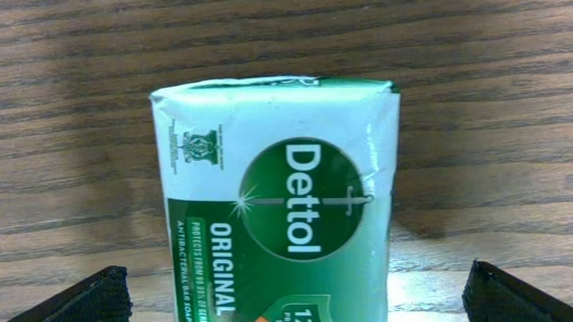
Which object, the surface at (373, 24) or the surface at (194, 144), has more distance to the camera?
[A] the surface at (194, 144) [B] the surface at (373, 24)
[B]
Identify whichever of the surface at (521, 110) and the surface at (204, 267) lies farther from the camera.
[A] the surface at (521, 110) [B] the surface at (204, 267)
[A]
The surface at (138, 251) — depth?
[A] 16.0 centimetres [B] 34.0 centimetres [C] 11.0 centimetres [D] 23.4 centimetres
[C]
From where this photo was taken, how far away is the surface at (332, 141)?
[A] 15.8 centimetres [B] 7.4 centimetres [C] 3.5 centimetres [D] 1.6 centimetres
[B]
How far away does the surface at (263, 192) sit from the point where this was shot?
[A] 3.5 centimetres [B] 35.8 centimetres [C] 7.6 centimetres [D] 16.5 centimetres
[C]
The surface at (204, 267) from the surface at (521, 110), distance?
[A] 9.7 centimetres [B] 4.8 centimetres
[A]
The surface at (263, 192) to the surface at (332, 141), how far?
1.8 centimetres
